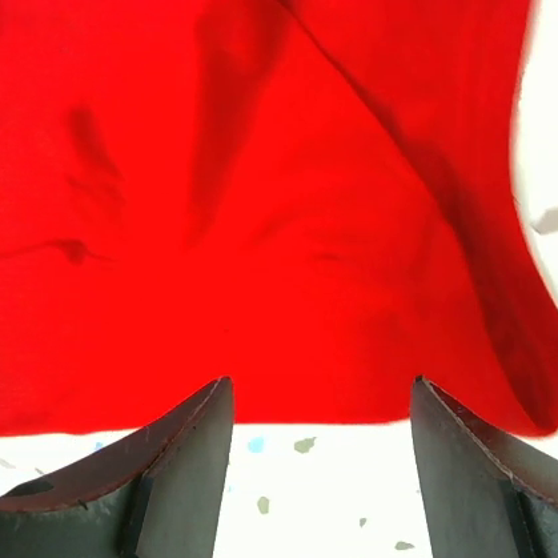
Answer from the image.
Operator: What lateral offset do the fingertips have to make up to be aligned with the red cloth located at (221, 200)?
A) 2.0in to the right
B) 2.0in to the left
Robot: B
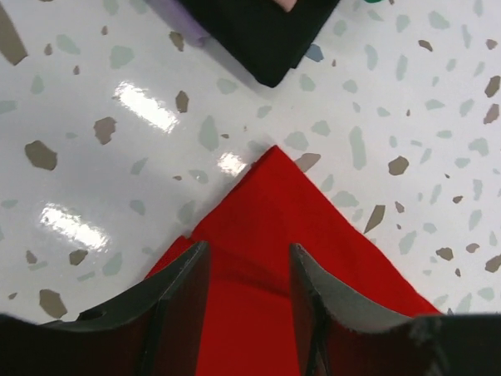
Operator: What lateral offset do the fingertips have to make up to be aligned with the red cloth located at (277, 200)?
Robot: 0.6in to the right
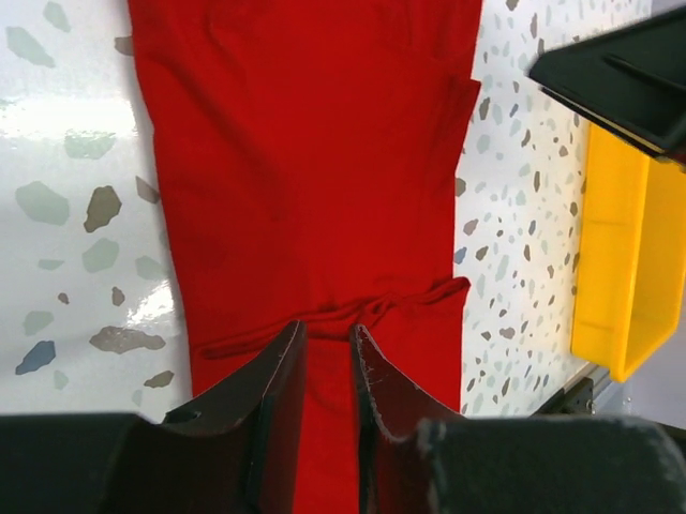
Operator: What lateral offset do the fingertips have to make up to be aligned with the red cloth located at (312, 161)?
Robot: 0.5in to the left
